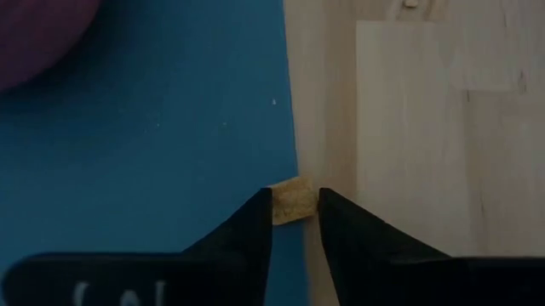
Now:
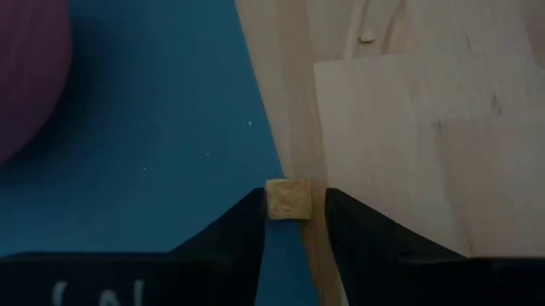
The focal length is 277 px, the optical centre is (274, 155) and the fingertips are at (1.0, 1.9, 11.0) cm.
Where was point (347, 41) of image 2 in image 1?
[392, 4]
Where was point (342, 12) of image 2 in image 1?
out of view
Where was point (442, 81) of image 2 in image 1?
[475, 53]
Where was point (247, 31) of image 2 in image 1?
out of view
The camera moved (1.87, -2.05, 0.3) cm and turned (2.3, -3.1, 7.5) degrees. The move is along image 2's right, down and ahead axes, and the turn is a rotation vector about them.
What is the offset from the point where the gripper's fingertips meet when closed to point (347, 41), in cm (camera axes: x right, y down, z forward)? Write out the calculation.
Same point in image 1: (392, 4)
Lens distortion: small
Without the rotation = (392, 4) rotated by (-2.3, 3.1, -7.5) degrees = (387, 0)
Parallax in y = 0 − 41 = -41 px
Pixels from centre = 0 − 155 = -155 px
Depth = (focal length × move down − pixels from centre × move ahead) ÷ parallax = (277 × (-2.05) − (-155) × 0.3) ÷ (-41) = (-567.85 − (-46.5)) ÷ (-41) = -521.35 ÷ (-41) = 12.7 cm
Right of the camera = (x − centre x) × depth ÷ focal length = (347 − 274) × 12.7 ÷ 277 = 3.3 cm
Down from the camera = (y − centre y) × depth ÷ focal length = (41 − 155) × 12.7 ÷ 277 = -5.2 cm
Offset = (right, down, depth) − fingertips = (3.3, -5.2, 12.7) − (1.0, 1.9, 11.0) = (2.3, -7.1, 1.7) cm
Between the fingers? no
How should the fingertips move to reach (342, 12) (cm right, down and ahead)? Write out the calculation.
Same point in image 1: out of view, so can't triangulate
Estimated depth ≈ 12.5 cm
Right of the camera ≈ 3.1 cm
Down from the camera ≈ -6.6 cm
Offset = (right, down, depth) − fingertips = (3.1, -6.6, 12.5) − (1.0, 1.9, 11.0) = (2.1, -8.5, 1.5) cm
Between the fingers? no
